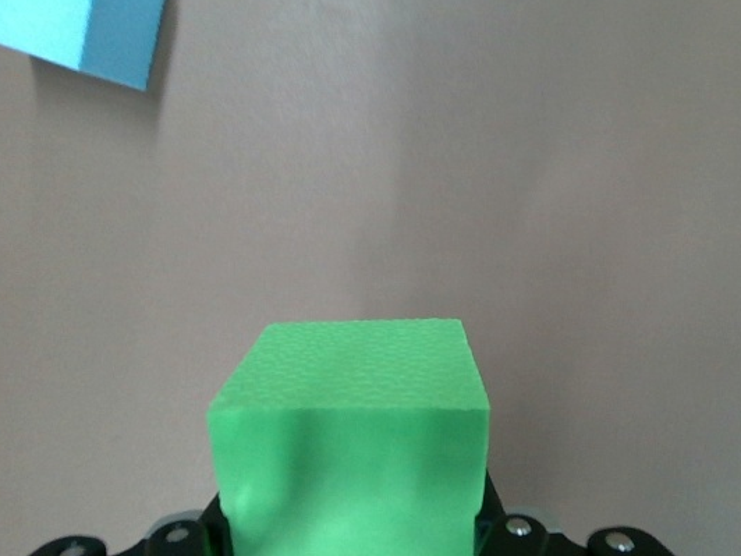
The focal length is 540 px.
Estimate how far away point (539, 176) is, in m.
0.28
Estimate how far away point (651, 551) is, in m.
0.10
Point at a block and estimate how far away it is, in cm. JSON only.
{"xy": [80, 6], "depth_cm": 21.4}
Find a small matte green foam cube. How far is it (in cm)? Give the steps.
Position in the image: (348, 427)
Edges: (215, 465), (485, 465)
Span in pixels = 485 − 215 = 270 px
Real span ≈ 5.5 cm
Distance = focal length × real span / span in pixels = 540 × 5.5 / 270 = 11.0 cm
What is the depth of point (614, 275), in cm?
29.2
